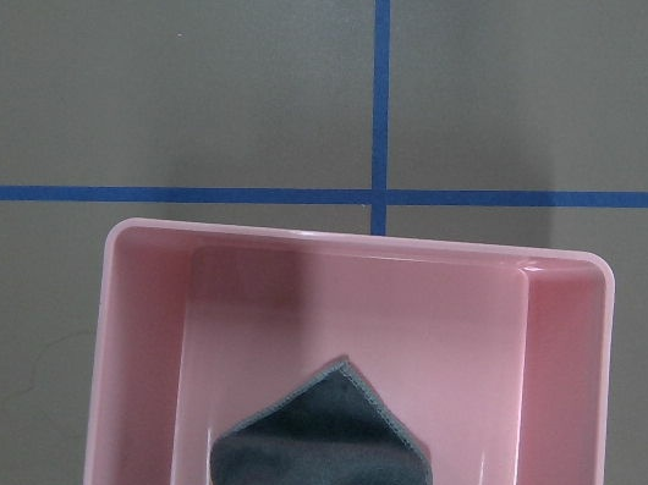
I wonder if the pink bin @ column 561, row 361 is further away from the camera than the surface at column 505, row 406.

Nope

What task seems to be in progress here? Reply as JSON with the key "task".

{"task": "putting a cloth into a bin or taking it out"}

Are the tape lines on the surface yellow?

No, they're blue.

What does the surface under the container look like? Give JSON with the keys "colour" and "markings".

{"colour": "grey", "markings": "crossing straight lines"}

